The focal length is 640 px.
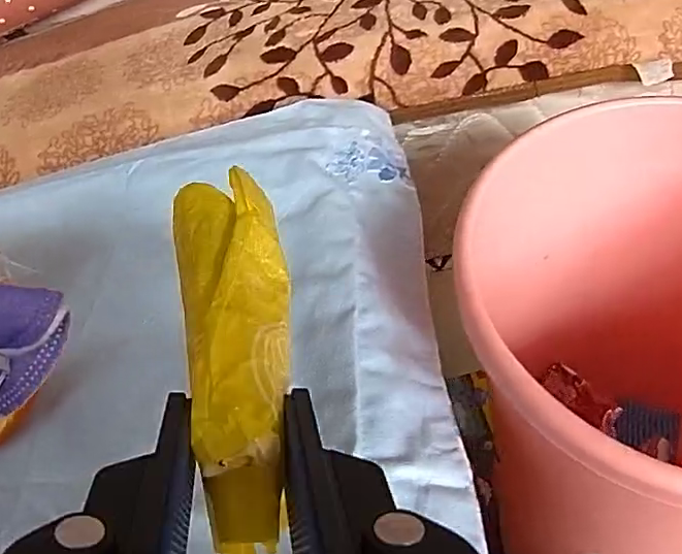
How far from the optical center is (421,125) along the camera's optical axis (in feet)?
1.551

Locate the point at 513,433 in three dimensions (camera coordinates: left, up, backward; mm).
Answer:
(-64, -57, -222)

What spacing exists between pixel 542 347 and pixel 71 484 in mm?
267

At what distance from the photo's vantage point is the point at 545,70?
432 millimetres

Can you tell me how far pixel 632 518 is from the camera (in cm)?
18.5

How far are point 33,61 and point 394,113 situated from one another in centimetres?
37.4

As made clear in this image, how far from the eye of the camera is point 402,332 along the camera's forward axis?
0.264 meters

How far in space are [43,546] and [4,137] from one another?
485 mm

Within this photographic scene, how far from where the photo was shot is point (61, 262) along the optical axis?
13.36 inches

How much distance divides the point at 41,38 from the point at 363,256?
1.657ft

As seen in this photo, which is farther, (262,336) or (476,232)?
(476,232)

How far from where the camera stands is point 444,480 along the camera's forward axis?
20.9 cm

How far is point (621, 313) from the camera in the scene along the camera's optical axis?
0.360 metres

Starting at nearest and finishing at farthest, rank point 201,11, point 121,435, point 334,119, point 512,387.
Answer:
point 512,387
point 121,435
point 334,119
point 201,11

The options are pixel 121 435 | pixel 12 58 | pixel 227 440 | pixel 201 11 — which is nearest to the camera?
pixel 227 440

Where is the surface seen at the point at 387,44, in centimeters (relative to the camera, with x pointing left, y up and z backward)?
(-3.8, 17.0, -44.8)

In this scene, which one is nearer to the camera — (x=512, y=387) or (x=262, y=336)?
(x=262, y=336)

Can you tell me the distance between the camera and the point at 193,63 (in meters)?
0.477

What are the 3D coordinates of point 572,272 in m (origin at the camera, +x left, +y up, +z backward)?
(-0.129, 0.001, -0.337)

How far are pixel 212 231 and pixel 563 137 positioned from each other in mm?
207

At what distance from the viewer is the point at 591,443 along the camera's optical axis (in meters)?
0.171

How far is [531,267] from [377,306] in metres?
0.097

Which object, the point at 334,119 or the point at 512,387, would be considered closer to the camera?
the point at 512,387
